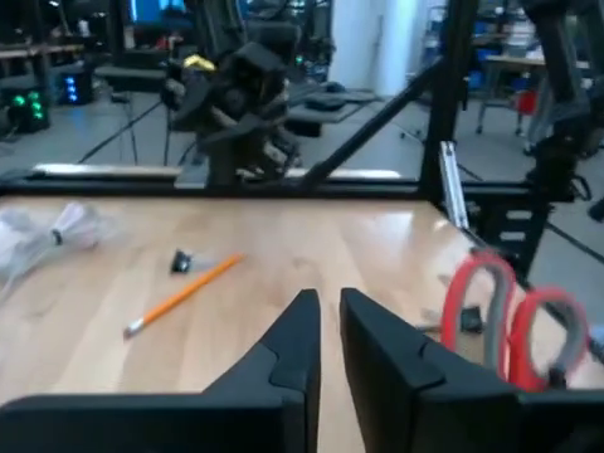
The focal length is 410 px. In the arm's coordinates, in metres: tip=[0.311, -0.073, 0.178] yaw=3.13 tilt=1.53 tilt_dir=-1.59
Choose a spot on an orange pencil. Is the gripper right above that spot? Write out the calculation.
Orange pencil: at (232, 259)
Going straight down, the gripper lands: below the image
Offset right in the image ~ -0.068 m
Offset up in the image ~ 0.356 m
Image right, in the arm's axes = (cos(yaw), sin(yaw)) = (cos(3.13), sin(3.13)) = (-1.000, 0.012)
Image up, in the arm's axes = (-sin(yaw), cos(yaw)) = (-0.012, -1.000)
Move = offset right * image right + offset up * image up = -0.068 * (-1.000, 0.012) + 0.356 * (-0.012, -1.000) = (0.064, -0.357) m
Target = tip + move = (0.311, -0.073) + (0.064, -0.357) = (0.375, -0.430) m
Distance to move = sqrt(0.064**2 + (-0.357)**2) = 0.363 m
Lined up (within 0.02 m)? 0.363 >= 0.02, so no
